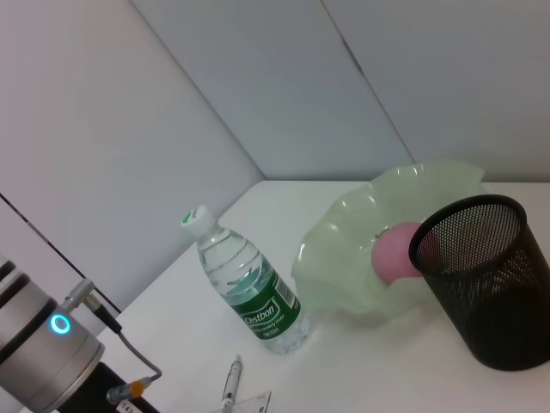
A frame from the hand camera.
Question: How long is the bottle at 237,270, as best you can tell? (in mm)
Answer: 180

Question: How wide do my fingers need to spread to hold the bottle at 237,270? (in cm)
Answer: 5.6

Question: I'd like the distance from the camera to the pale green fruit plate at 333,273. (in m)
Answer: 0.574

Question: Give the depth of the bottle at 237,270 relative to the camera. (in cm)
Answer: 50.7

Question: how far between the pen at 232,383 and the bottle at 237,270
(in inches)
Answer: 5.2

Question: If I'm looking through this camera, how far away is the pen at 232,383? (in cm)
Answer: 55.0

